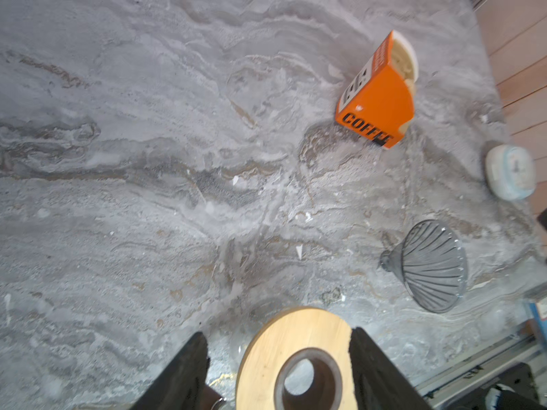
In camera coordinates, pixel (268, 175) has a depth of 0.34 m.
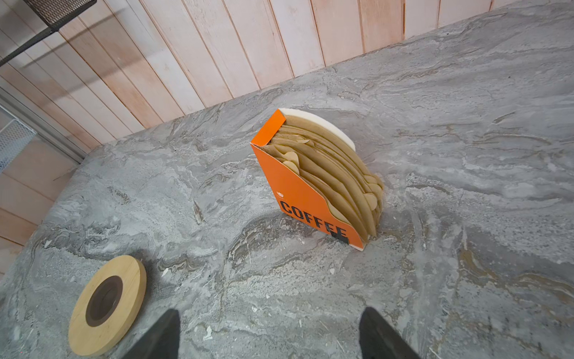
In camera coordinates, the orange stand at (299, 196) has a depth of 0.25 m.
